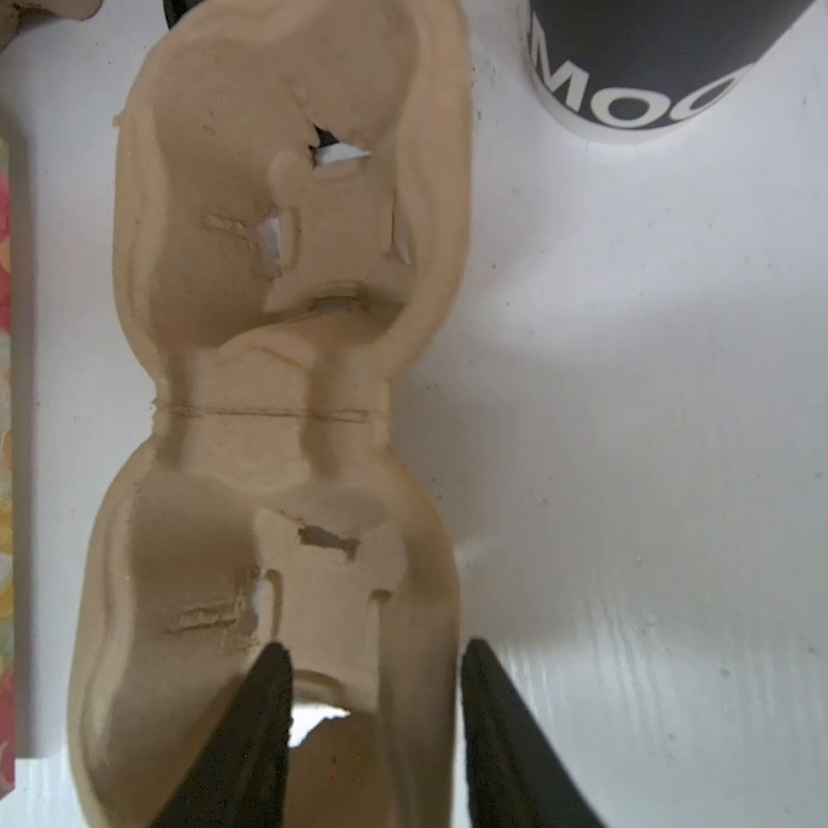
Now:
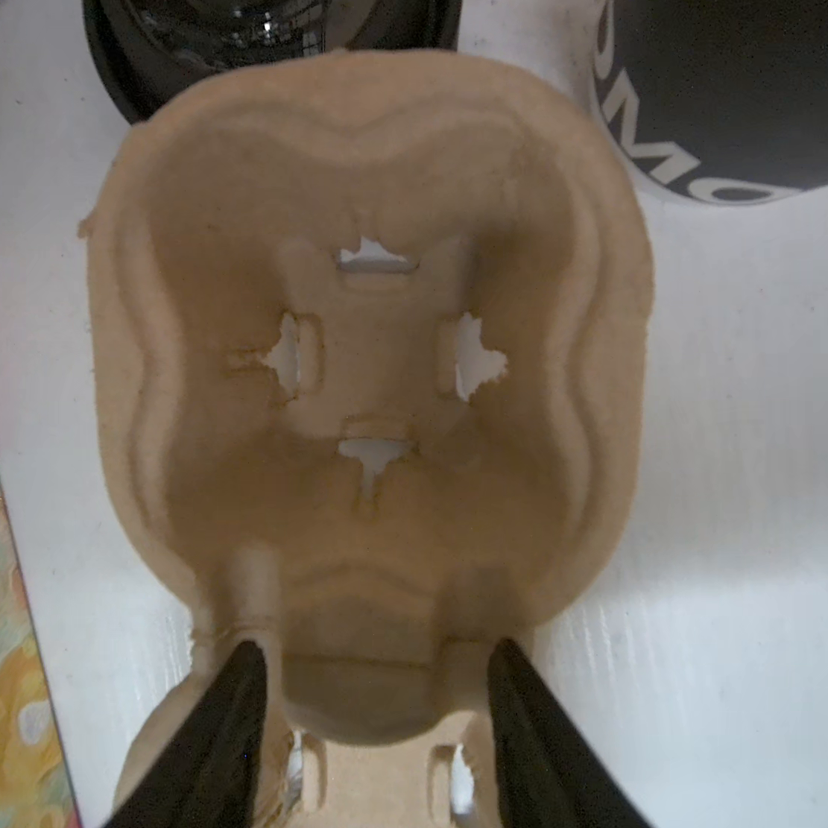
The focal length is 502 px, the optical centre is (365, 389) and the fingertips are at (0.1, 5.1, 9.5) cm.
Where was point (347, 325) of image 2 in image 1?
[317, 211]
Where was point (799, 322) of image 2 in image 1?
[700, 235]
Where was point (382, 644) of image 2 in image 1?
[272, 398]
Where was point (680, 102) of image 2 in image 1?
[572, 27]
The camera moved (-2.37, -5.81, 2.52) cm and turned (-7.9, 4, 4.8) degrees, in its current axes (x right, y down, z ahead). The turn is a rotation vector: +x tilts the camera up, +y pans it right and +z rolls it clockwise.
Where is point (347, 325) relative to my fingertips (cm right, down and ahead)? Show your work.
Match in image 1: (317, 211)
Lens distortion: small
Corrected for the turn = (317, 211) rotated by (7.9, -4, -4.8) degrees = (258, 133)
Parallax in y = 133 - 325 = -192 px
Pixels from centre = 133 - 389 = -256 px
Depth = (focal length * move down - pixels from centre * move ahead) / parallax = (502 * (-5.81) - (-256) * 2.52) / (-192) = (-2916.62 - (-645.12)) / (-192) = -2271.5 / (-192) = 11.8 cm
Right of the camera = (x - centre x) * depth / focal length = (347 - 365) * 11.8 / 502 = -0.4 cm
Down from the camera = (y - centre y) * depth / focal length = (325 - 389) * 11.8 / 502 = -1.5 cm
Offset = (right, down, depth) - fingertips = (-0.4, -1.5, 11.8) - (0.1, 5.1, 9.5) = (-0.5, -6.6, 2.3) cm
Between the fingers? no
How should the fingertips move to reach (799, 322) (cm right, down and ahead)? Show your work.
Match in image 1: (700, 235)
Lens distortion: small
Corrected for the turn = (700, 235) rotated by (7.9, -4, -4.8) degrees = (652, 137)
Parallax in y = 137 - 322 = -185 px
Pixels from centre = 137 - 389 = -252 px
Depth = (focal length * move down - pixels from centre * move ahead) / parallax = (502 * (-5.81) - (-252) * 2.52) / (-185) = (-2916.62 - (-635.04)) / (-185) = -2281.58 / (-185) = 12.3 cm
Right of the camera = (x - centre x) * depth / focal length = (799 - 365) * 12.3 / 502 = 10.6 cm
Down from the camera = (y - centre y) * depth / focal length = (322 - 389) * 12.3 / 502 = -1.6 cm
Offset = (right, down, depth) - fingertips = (10.6, -1.6, 12.3) - (0.1, 5.1, 9.5) = (10.5, -6.7, 2.8) cm
Between the fingers? no
